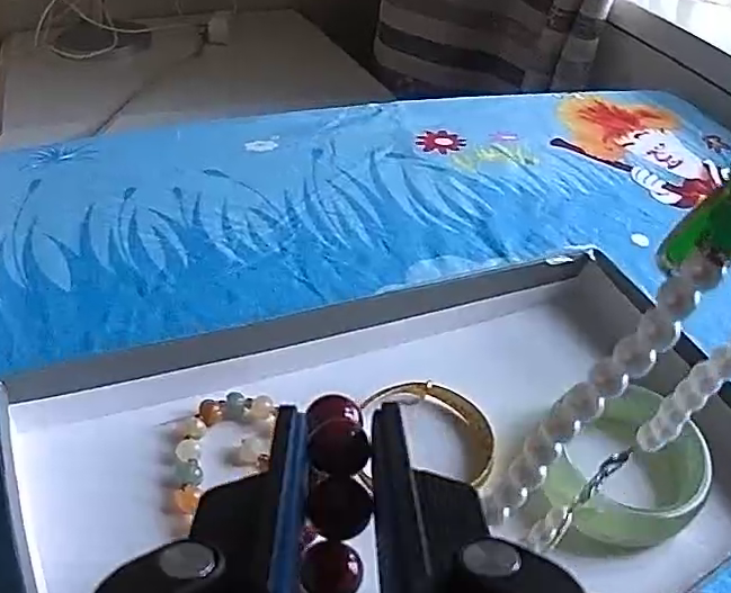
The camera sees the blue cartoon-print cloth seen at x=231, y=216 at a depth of 38.4 centimetres.
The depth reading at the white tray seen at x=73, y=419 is 25.3 centimetres.
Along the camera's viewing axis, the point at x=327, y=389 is 28.7 centimetres out.
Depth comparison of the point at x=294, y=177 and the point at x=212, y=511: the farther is the point at x=294, y=177.
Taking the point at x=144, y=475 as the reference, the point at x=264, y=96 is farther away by 60.4 centimetres.
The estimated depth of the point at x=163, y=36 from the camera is 97.1 centimetres.
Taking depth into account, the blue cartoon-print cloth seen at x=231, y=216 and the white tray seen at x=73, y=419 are 16.5 centimetres apart.
